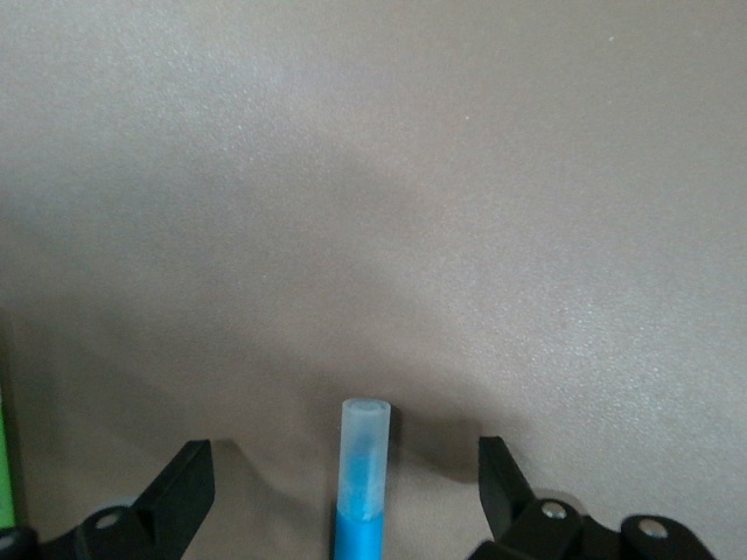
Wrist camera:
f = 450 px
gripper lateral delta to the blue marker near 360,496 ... Right 6 millimeters.
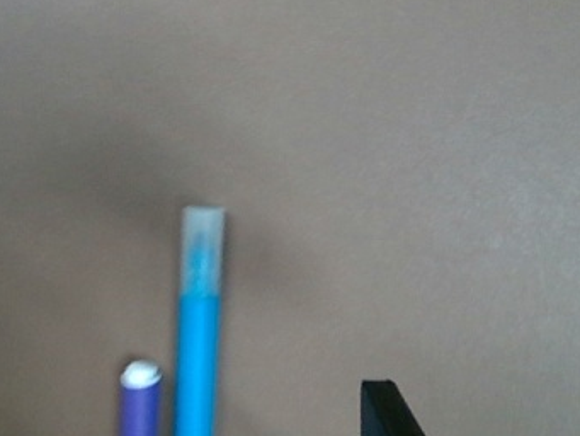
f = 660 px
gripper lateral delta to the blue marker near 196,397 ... Right 6 millimeters.
